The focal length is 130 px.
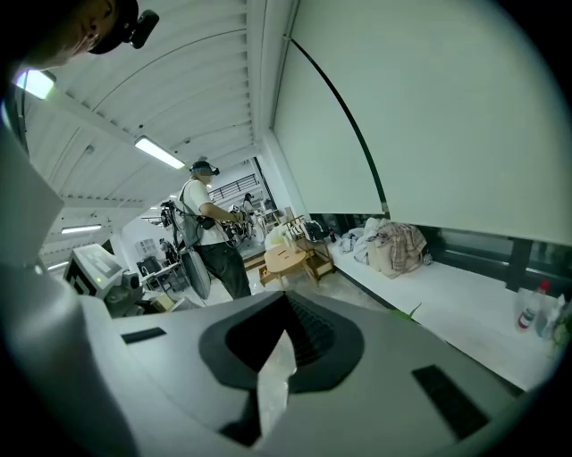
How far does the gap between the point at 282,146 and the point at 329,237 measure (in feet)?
5.596

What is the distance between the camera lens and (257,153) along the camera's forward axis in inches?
122.92

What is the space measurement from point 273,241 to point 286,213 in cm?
73.5

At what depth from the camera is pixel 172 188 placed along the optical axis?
9.817ft

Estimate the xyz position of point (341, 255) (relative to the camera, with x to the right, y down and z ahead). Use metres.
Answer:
(0.567, 0.307, 1.315)

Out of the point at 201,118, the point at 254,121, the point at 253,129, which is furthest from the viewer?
the point at 253,129

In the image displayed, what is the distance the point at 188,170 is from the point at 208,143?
1.062 m

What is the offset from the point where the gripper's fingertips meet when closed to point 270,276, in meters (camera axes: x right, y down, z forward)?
(-0.172, 0.510, 1.346)

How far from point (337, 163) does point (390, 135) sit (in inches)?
22.01

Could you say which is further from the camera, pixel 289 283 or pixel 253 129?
pixel 253 129

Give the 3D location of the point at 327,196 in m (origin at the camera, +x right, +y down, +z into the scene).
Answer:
(0.473, -0.334, 1.507)

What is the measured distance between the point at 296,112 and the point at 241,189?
328.1cm

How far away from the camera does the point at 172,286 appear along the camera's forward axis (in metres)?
3.135

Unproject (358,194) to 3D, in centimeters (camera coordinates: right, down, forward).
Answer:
(57.8, -25.4, 99.5)

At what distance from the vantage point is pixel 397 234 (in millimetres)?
649

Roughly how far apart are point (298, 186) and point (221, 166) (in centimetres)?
215.3

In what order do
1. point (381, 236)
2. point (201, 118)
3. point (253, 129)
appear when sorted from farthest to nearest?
point (253, 129), point (201, 118), point (381, 236)

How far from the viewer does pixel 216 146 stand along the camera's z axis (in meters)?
2.446

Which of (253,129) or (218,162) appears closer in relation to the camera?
(253,129)

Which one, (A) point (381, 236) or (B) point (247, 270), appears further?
(B) point (247, 270)

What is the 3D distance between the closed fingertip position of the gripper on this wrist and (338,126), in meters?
1.164

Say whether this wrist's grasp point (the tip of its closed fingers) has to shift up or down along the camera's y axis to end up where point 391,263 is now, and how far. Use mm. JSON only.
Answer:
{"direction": "down", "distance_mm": 166}

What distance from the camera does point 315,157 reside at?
4.469ft

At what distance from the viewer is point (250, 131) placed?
2475 millimetres

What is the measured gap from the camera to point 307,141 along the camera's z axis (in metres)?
1.373

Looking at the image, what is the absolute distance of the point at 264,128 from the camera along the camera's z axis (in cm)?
215.8

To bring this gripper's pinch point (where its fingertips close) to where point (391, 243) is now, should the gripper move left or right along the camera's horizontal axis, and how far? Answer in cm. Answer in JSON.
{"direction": "right", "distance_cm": 61.0}
